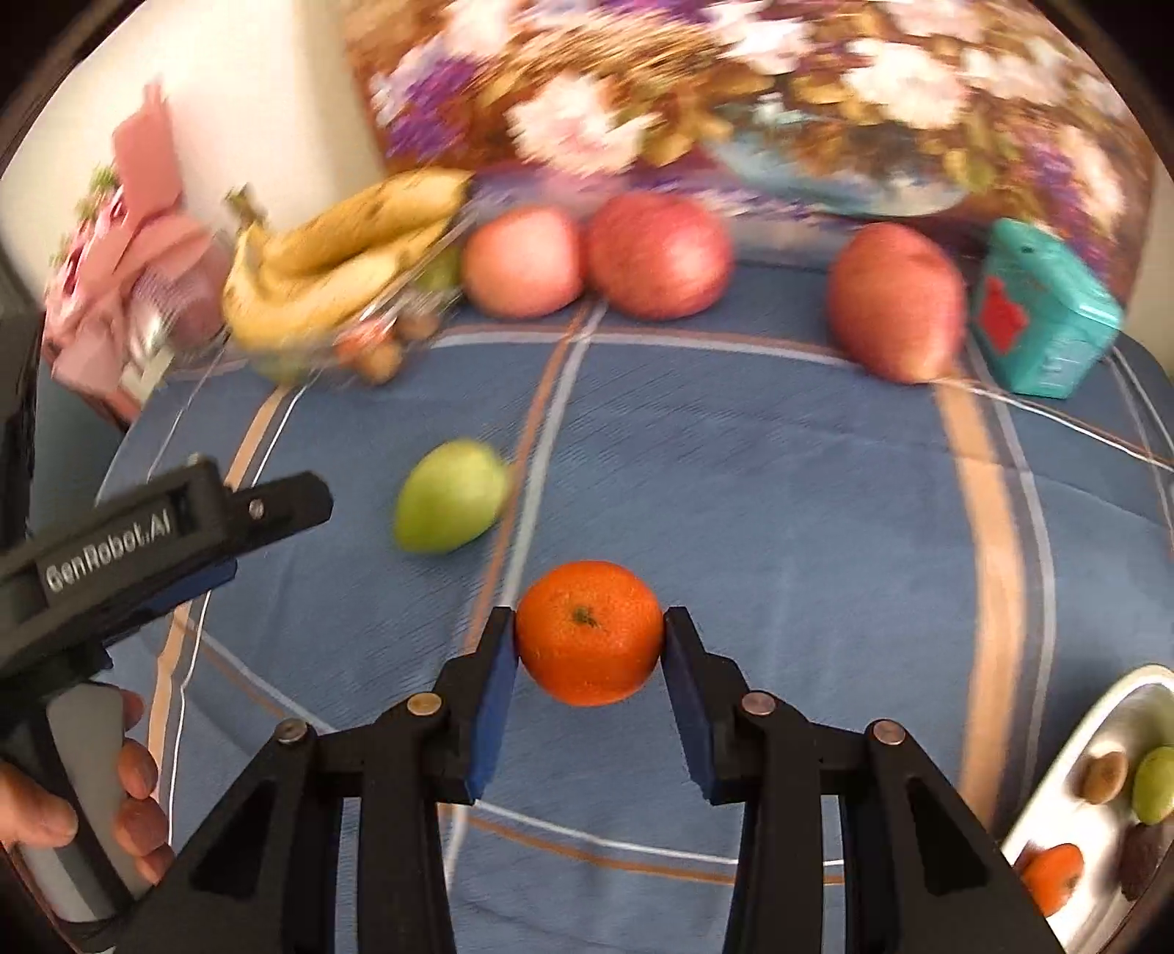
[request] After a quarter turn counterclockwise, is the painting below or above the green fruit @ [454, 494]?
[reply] above
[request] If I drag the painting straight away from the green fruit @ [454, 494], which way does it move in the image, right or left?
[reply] right
